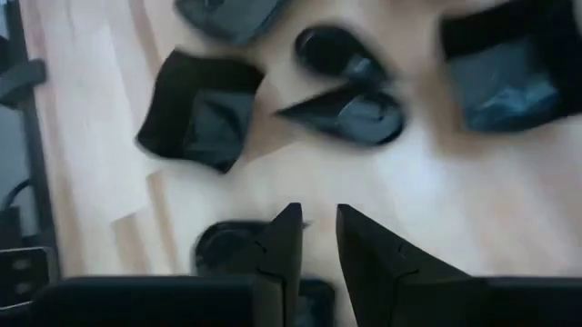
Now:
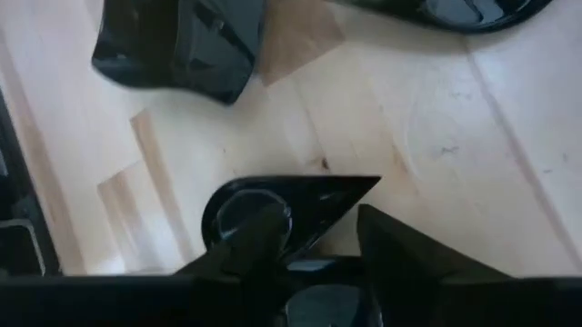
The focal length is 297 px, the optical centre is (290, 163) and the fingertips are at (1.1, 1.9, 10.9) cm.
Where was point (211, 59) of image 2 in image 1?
[214, 144]
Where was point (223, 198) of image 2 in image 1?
[210, 234]
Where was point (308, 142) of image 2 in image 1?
[269, 201]
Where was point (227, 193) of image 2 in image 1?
[214, 230]
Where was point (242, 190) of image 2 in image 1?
[225, 229]
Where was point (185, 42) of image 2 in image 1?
[197, 132]
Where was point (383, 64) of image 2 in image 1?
[318, 157]
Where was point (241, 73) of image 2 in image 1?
[233, 153]
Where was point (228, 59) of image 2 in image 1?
[226, 145]
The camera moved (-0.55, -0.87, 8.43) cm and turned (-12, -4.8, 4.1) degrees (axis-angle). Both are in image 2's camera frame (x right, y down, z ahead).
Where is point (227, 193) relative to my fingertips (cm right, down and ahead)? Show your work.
Match in image 1: (214, 230)
Lens distortion: small
Without the rotation = (214, 230) rotated by (12, 4.8, -4.1) degrees = (244, 170)
Disparity in y = 170 − 193 = -23 px
Pixels from centre = 170 − 163 = 7 px
Depth = (focal length × move down − pixels from centre × move ahead) ÷ disparity = (297 × (-0.87) − 7 × 8.43) ÷ (-23) = (-258.39 − 59.01) ÷ (-23) = -317.4 ÷ (-23) = 13.8 cm
Right of the camera = (x − centre x) × depth ÷ focal length = (227 − 290) × 13.8 ÷ 297 = -2.9 cm
Down from the camera = (y − centre y) × depth ÷ focal length = (193 − 163) × 13.8 ÷ 297 = 1.4 cm
Offset = (right, down, depth) − fingertips = (-2.9, 1.4, 13.8) − (1.1, 1.9, 10.9) = (-4.0, -0.5, 2.9) cm
Between the fingers? no
